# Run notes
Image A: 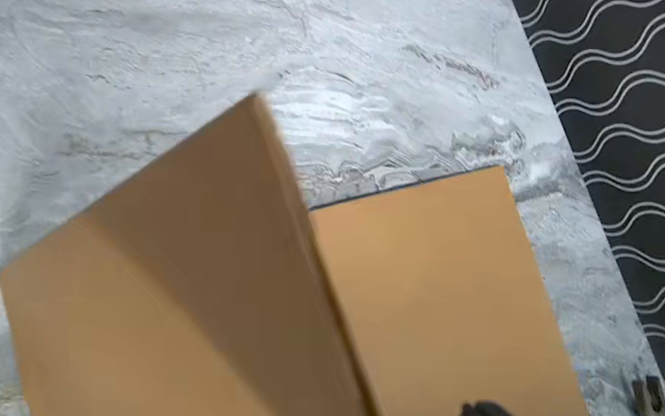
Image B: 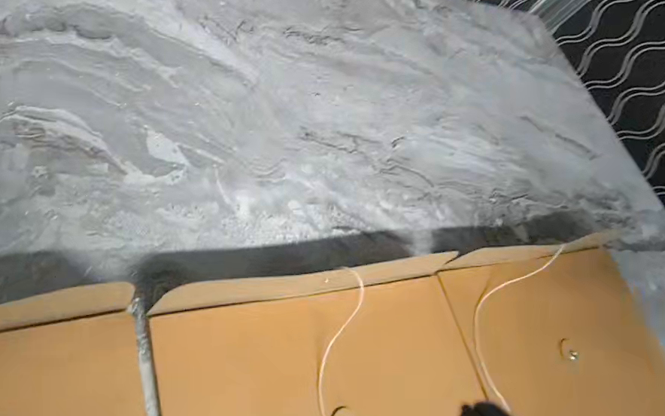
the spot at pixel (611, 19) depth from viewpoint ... 83.1 centimetres
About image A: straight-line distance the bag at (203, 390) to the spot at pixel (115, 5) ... 27.8 centimetres
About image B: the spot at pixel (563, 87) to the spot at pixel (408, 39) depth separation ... 16.7 centimetres
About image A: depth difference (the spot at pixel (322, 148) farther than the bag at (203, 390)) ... 25.3 centimetres
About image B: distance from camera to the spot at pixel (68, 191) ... 29.0 centimetres
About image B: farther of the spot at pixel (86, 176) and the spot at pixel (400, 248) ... the spot at pixel (400, 248)
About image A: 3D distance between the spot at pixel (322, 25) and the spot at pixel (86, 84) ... 21.7 centimetres
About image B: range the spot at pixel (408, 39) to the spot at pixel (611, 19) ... 40.7 centimetres
